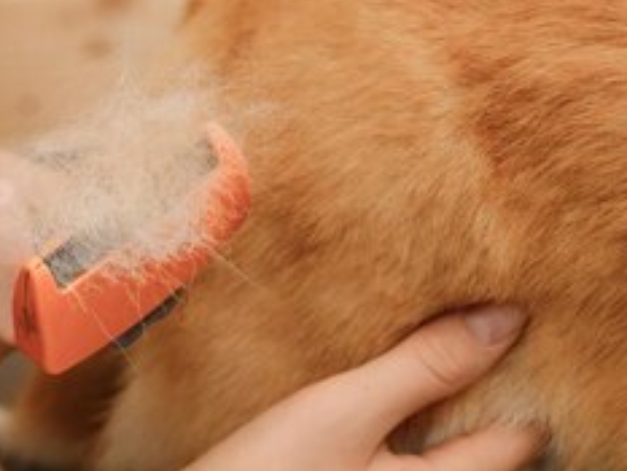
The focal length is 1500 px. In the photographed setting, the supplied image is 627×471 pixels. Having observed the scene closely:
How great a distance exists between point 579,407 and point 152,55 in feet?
0.91

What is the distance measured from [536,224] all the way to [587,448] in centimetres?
10

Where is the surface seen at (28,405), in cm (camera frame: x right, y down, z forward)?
(-17, 10, 91)

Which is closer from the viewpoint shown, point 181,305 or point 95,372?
point 181,305

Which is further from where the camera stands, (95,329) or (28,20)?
(28,20)

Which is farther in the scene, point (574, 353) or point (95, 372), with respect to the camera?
point (95, 372)

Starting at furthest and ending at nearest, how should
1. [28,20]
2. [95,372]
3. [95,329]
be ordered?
[28,20], [95,372], [95,329]

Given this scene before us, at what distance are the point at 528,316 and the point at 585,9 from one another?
122 millimetres

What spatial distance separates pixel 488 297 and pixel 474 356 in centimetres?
3

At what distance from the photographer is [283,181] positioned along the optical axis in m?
0.63

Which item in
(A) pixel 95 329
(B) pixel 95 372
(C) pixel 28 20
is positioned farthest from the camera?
(C) pixel 28 20

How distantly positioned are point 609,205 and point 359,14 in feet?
0.46

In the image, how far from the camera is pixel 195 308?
676mm

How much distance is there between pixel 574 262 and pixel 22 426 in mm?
448

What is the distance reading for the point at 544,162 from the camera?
1.91 ft

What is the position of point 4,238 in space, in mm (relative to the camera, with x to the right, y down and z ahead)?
(-129, 1, 622)

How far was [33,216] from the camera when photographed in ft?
2.06

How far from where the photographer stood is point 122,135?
0.65m

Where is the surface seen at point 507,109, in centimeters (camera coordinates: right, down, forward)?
(7, -5, 59)

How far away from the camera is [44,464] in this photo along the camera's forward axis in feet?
3.04

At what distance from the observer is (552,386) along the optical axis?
2.03 ft

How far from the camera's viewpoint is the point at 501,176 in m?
0.59

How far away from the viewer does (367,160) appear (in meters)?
0.62
